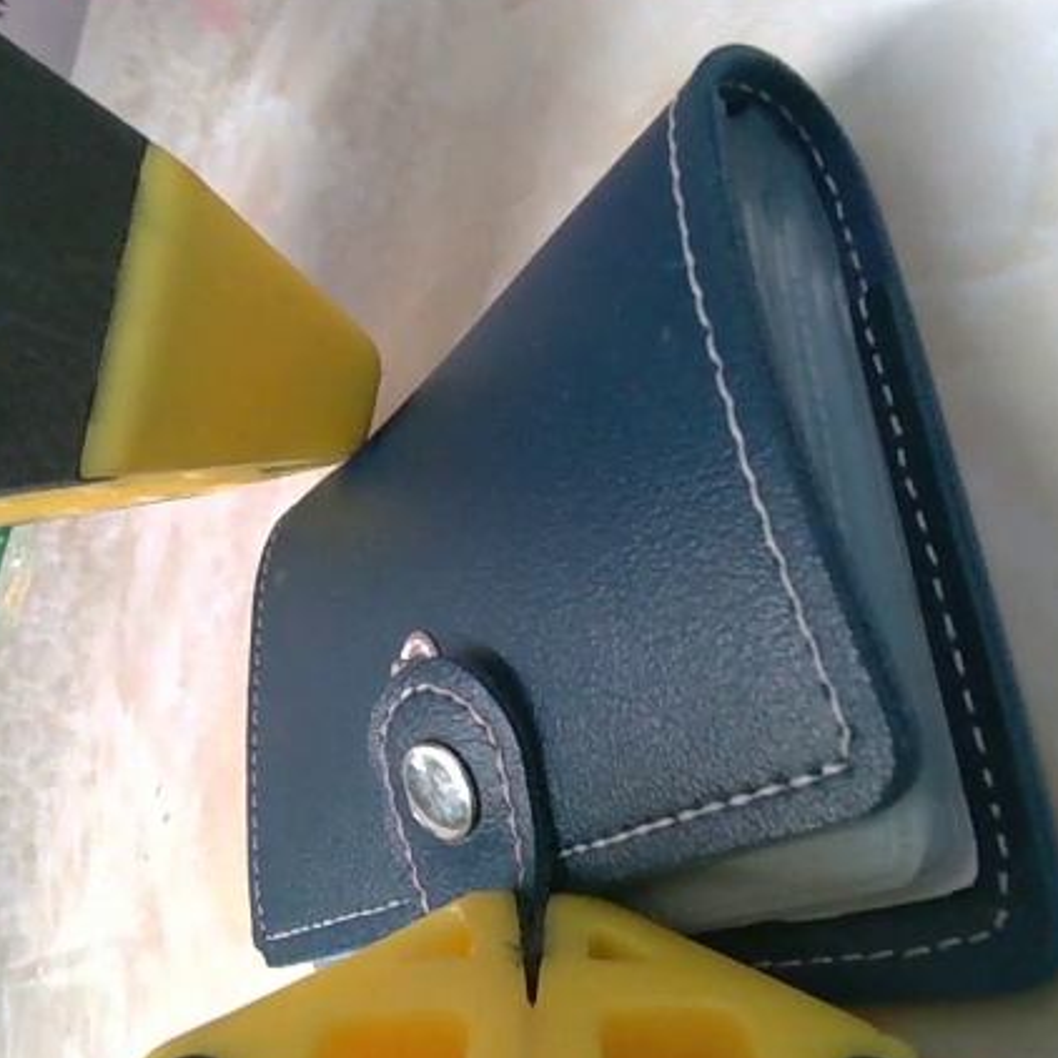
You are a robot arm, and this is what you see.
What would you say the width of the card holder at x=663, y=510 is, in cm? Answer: about 6.6 centimeters
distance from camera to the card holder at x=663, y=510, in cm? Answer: about 7.7 centimeters
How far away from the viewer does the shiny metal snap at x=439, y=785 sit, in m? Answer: about 0.095 meters
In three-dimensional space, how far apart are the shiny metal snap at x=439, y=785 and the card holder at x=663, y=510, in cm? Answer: about 3.6 centimeters
